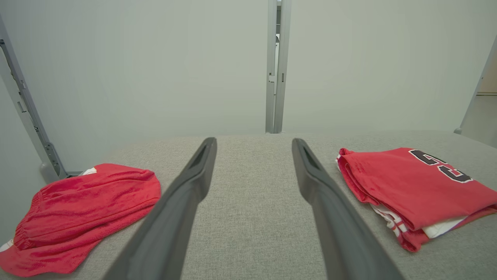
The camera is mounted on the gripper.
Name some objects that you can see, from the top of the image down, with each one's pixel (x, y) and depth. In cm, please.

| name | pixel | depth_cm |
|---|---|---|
| red cloth garment | [421, 197] | 26.8 |
| red cloth garment | [67, 218] | 24.3 |

